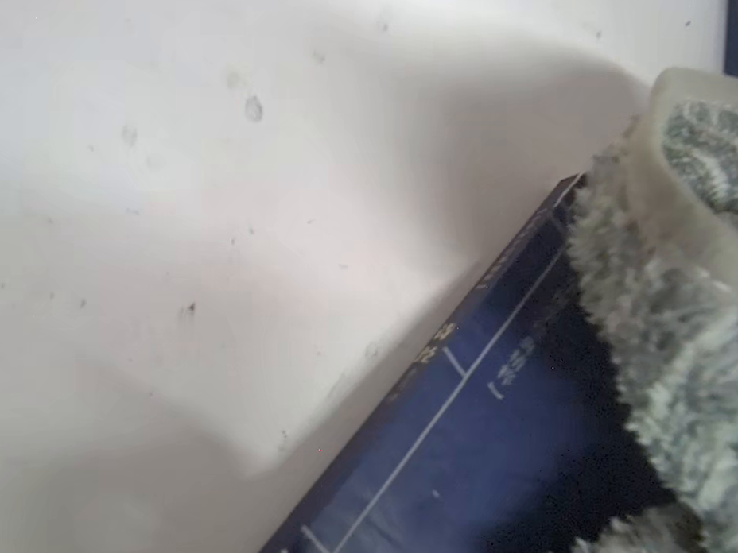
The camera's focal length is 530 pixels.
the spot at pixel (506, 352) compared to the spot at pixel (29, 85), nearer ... The spot at pixel (29, 85)
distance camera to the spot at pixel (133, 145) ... 11 centimeters
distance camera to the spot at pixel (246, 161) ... 12 centimeters
